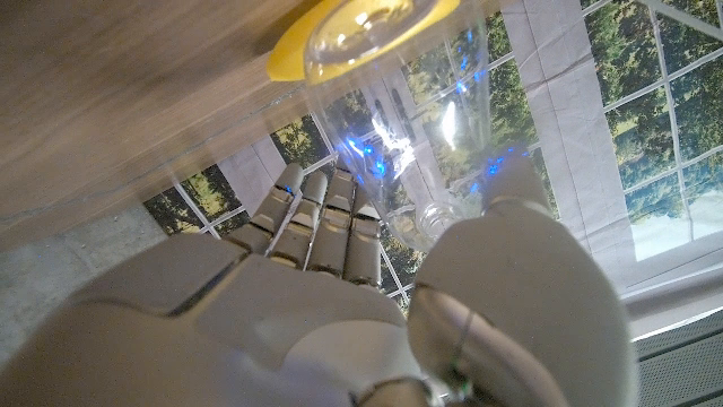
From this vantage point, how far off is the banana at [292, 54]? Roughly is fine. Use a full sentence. Measured from the camera, the banana at [292, 54] is 16 cm away.
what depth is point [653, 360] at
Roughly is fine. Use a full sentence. The estimated depth of point [653, 360] from the camera is 109 cm.
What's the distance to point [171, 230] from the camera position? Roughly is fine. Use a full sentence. The distance between the lens and point [171, 230] is 66 cm.
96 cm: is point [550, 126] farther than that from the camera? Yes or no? no
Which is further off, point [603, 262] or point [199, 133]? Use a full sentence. When point [603, 262] and point [199, 133] are compared by camera distance, the farther is point [603, 262].
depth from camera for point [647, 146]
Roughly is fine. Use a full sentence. Point [647, 146] has a depth from the camera of 59 cm.
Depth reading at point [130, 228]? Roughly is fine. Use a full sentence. The camera sees point [130, 228] at a depth of 60 cm.
